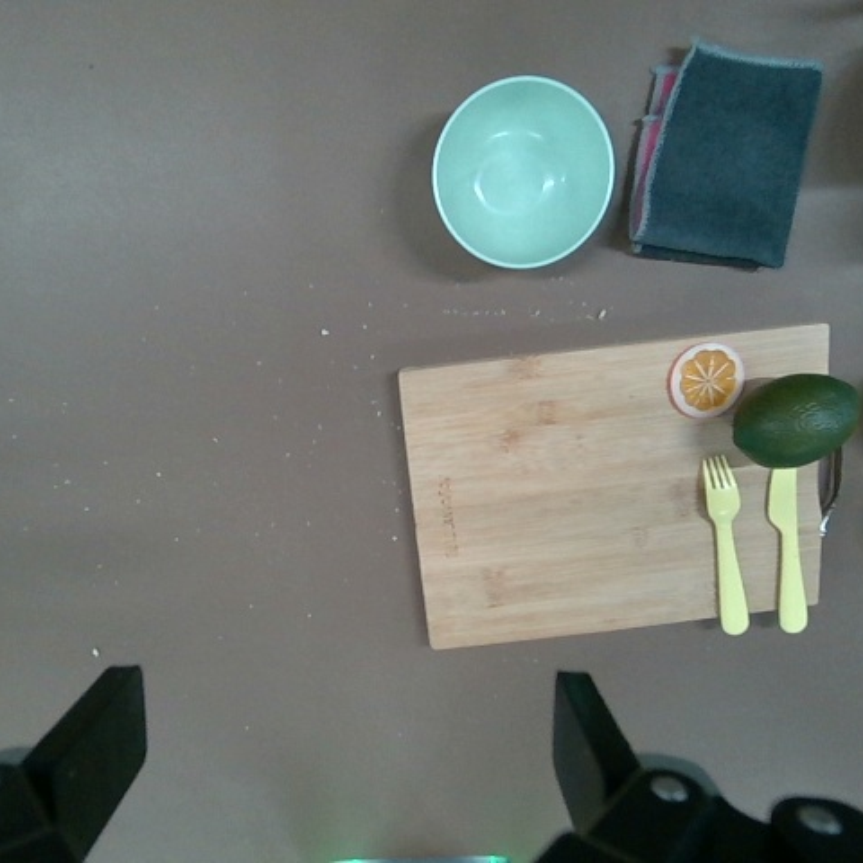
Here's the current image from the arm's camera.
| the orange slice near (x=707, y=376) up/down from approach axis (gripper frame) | 6.1 cm up |
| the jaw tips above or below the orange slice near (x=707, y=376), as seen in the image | below |
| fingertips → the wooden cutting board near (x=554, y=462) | 40.3 cm |
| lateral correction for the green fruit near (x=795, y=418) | right |
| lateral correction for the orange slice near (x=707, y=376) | right |
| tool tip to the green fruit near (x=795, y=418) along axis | 31.9 cm |
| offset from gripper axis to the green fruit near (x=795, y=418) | 28.7 cm right / 3.4 cm up |
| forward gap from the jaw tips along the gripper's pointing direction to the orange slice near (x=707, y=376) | 36.8 cm |
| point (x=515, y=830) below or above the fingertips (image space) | below |
